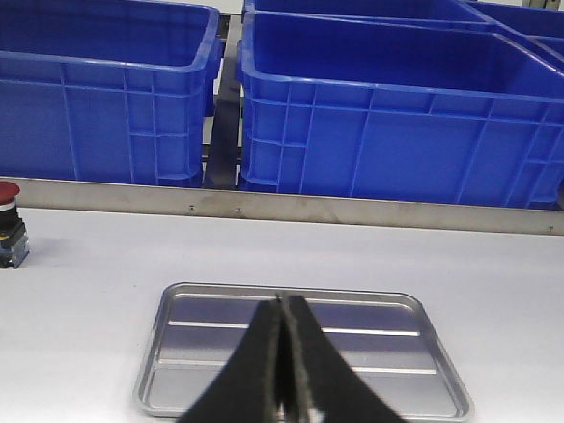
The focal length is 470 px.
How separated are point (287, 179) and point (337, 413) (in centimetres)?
52.0

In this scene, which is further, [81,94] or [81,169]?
[81,169]

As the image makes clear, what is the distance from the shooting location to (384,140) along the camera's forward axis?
55.9 cm

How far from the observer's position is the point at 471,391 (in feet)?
1.218

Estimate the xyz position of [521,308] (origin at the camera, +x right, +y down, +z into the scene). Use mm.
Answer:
(236, 95, 478)

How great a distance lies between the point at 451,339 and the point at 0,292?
1.311ft

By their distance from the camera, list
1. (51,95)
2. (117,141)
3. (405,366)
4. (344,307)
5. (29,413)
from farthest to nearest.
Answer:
(117,141) → (51,95) → (344,307) → (405,366) → (29,413)

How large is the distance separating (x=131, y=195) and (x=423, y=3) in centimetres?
83.8

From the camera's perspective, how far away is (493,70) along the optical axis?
78.8cm

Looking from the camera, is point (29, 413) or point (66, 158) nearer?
point (29, 413)

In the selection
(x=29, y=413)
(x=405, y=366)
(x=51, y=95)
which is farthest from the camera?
(x=51, y=95)

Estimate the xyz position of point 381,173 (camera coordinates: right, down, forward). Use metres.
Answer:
(0.123, -0.047, 0.586)

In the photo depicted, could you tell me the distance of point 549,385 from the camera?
385 millimetres

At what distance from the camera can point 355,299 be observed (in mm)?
454

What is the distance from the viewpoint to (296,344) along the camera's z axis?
90 millimetres

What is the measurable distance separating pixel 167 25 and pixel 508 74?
0.542 metres

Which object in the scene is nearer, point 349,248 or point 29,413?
point 29,413

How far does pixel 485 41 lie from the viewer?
0.798 m

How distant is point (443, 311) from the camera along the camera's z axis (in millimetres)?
460

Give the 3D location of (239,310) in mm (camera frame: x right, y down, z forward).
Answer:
(-38, 88, 425)

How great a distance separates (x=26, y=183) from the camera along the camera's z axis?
1.830 feet

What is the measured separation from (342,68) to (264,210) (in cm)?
35.7

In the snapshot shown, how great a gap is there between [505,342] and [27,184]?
1.751 feet
